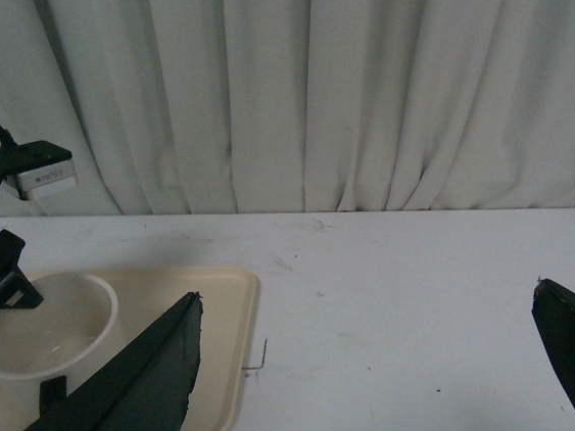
remaining fingertip advance to the point located at (42, 179)? Answer in a sentence. The fingertips would draw level with the point located at (42, 179) after a forward move of 20.1 centimetres.
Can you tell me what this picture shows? A white table in front of pale curtains, with a beige tray and a white bowl-like container on the left and dark gripper parts at the edges.
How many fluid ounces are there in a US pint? There are 16 US fluid ounces in a US pint.
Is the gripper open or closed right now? It looks open.
Relative to my fingertips, how far to the side is the point located at (42, 179)? Answer in a sentence. In the left-right direction, the point located at (42, 179) is displaced from the claw by 22.1 centimetres to the left.
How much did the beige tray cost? Can't tell from a photo.
